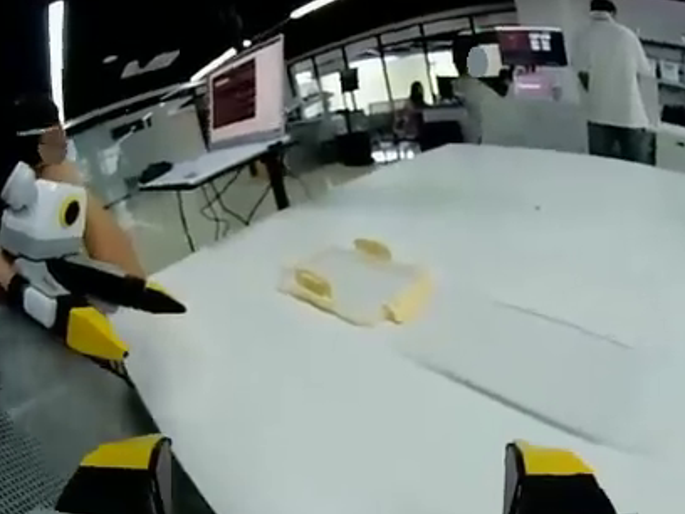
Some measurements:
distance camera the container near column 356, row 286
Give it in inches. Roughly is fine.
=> Roughly 16in.
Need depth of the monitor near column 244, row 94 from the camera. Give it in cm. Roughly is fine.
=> Roughly 81cm.
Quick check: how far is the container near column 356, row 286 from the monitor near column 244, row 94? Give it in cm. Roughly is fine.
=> Roughly 65cm.
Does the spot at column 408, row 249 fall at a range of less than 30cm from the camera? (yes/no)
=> No.
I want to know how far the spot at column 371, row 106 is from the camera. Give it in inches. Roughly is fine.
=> Roughly 200in.
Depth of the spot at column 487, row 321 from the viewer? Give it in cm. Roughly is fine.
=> Roughly 31cm.
